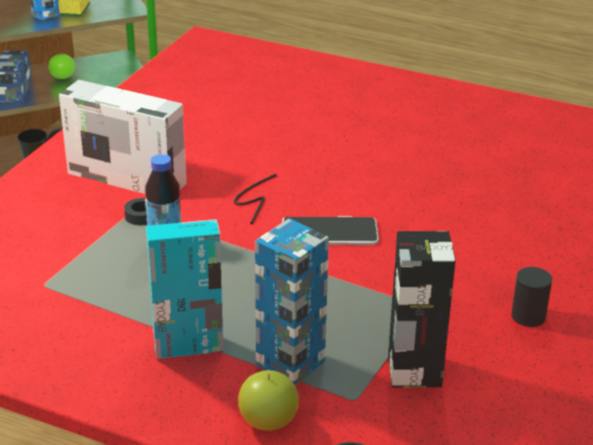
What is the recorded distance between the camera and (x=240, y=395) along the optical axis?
1500mm

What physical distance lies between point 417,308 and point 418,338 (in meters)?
0.051

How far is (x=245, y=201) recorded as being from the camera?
1963mm

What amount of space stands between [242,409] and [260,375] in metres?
0.049

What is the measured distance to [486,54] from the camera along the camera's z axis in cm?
421.1

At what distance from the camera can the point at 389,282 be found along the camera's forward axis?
178.9 centimetres

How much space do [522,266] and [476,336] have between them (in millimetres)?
197

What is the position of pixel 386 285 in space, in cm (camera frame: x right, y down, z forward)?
(13.7, 9.5, 178.3)

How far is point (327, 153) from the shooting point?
2.110 meters

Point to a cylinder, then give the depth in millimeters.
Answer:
(531, 297), 1672 millimeters

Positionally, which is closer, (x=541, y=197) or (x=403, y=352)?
(x=403, y=352)

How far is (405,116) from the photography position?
87.74 inches

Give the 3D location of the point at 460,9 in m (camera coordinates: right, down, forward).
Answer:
(0.632, -0.822, 4.537)

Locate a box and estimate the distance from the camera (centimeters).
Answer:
[185, 287], 157.2 centimeters

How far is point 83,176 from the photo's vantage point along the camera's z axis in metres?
2.027

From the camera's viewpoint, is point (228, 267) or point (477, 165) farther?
point (477, 165)

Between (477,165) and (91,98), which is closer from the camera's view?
(91,98)

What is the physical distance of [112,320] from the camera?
67.09 inches

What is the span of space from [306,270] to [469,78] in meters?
2.675
